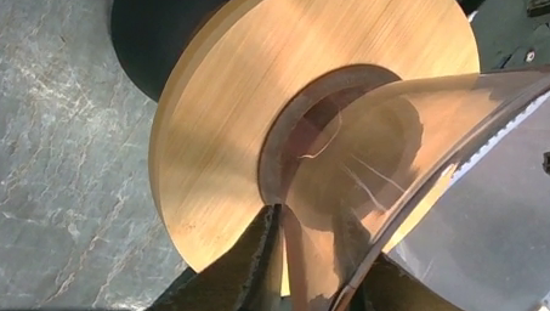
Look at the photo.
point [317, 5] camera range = 13.7 centimetres
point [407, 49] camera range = 16.0 centimetres
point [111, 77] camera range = 27.4 centimetres
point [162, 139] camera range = 13.8 centimetres
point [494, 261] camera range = 16.3 centimetres
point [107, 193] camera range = 30.8 centimetres
